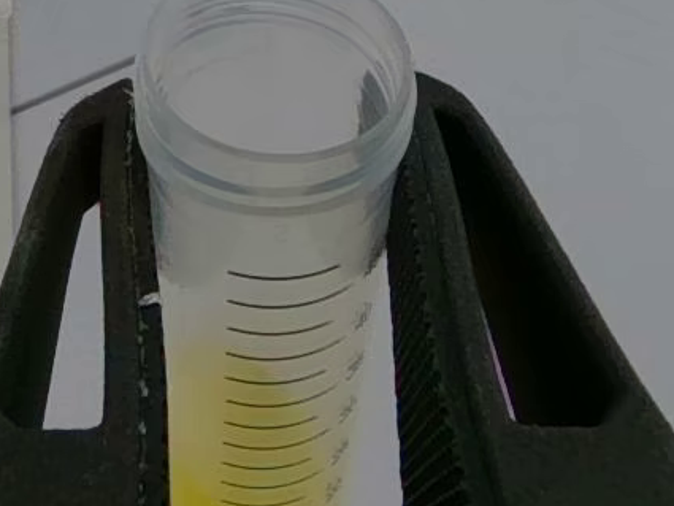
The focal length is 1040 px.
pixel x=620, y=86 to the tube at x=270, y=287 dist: 24.0 cm
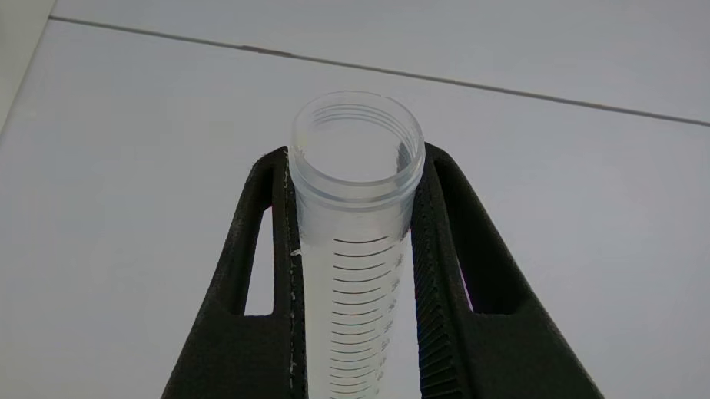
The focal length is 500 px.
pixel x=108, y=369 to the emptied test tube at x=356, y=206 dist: 22.5 cm
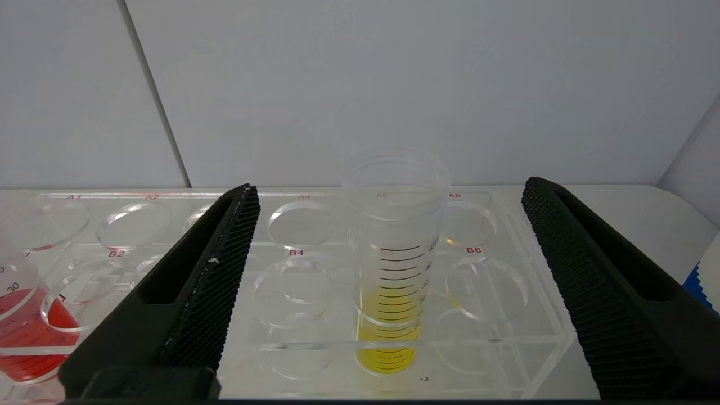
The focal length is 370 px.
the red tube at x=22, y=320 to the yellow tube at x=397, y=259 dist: 14.4 cm
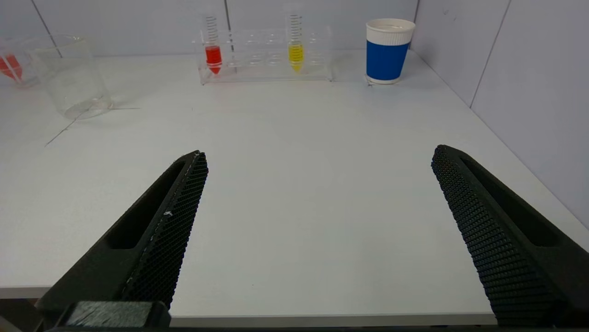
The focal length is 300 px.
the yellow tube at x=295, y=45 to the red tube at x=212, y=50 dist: 14.5 cm
